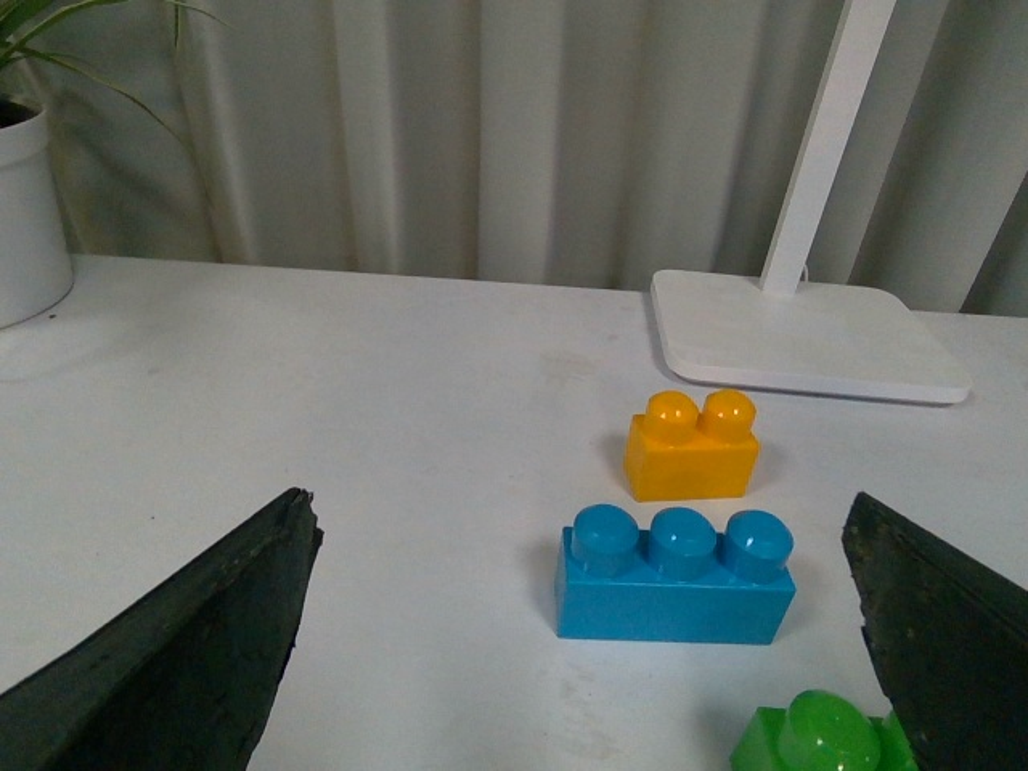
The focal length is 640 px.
Operator: narrower than 4 centimeters, the yellow block at (691, 448)? True or false?
Robot: False
Operator: Between the white plant pot at (29, 217) and the yellow block at (691, 448), which is nearer the lens?
Robot: The yellow block
